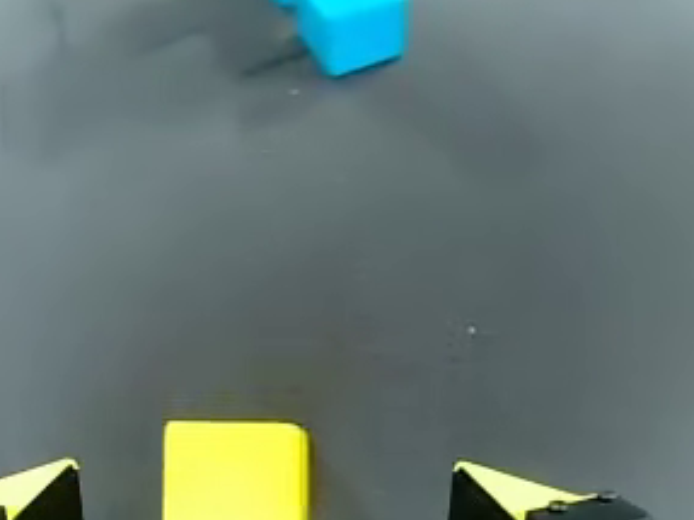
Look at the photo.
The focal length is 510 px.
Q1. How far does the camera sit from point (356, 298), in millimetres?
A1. 150 mm.

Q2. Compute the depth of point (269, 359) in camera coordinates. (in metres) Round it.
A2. 0.14 m.

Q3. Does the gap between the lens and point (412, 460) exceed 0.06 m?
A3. Yes.

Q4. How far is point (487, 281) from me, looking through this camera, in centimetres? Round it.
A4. 15 cm.

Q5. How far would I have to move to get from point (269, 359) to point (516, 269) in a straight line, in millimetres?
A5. 80 mm.

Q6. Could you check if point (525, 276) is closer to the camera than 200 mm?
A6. Yes.

